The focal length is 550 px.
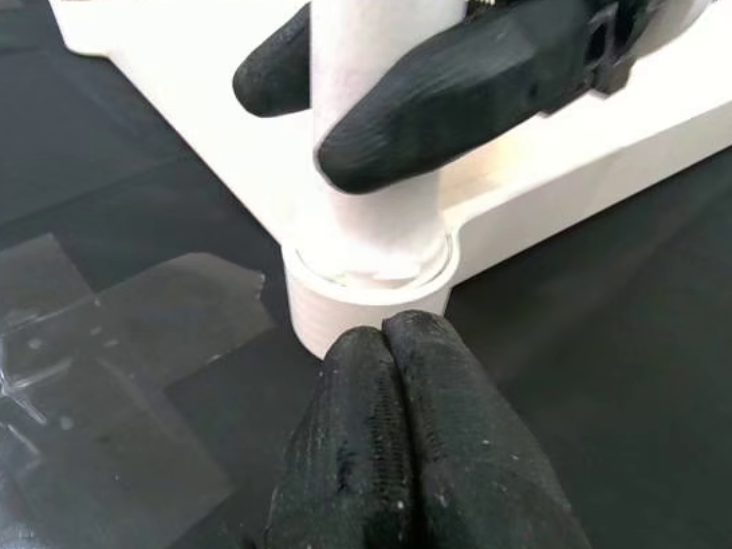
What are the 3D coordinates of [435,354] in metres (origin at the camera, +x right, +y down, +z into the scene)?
(0.010, 0.011, 0.077)

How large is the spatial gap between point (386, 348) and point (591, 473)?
90mm

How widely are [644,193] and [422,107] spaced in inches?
7.13

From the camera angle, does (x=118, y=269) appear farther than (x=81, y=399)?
Yes

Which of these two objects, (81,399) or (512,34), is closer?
(512,34)

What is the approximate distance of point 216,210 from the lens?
0.217 m

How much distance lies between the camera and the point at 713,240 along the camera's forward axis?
219mm

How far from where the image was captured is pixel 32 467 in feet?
0.440

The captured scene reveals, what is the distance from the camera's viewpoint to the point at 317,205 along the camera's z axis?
5.44 inches

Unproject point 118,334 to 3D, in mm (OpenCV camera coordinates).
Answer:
(-78, 19, 168)

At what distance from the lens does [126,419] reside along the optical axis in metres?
0.146

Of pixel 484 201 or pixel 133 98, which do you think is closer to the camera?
pixel 484 201

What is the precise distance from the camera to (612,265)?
0.204 meters

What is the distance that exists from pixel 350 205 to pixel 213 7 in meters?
0.266

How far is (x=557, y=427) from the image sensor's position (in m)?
0.153

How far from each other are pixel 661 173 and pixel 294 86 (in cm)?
16.8

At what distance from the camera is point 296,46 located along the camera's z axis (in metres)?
0.145

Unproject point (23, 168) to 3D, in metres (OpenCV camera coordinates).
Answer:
(-0.153, -0.048, 0.238)

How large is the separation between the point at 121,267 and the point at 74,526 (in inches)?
3.70

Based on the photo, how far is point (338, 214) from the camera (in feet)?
0.436

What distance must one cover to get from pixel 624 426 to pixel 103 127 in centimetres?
25.8

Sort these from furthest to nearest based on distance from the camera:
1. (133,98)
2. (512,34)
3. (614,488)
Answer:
(133,98)
(614,488)
(512,34)

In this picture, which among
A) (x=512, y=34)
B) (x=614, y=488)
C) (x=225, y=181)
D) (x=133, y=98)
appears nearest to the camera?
(x=512, y=34)
